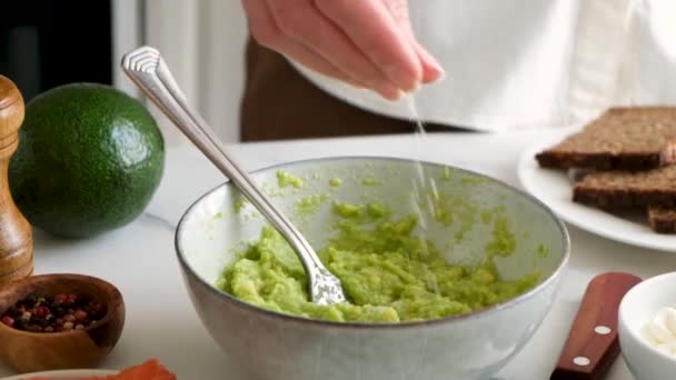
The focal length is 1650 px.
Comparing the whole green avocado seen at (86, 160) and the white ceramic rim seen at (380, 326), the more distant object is the whole green avocado.
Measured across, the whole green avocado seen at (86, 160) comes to 0.078 m.
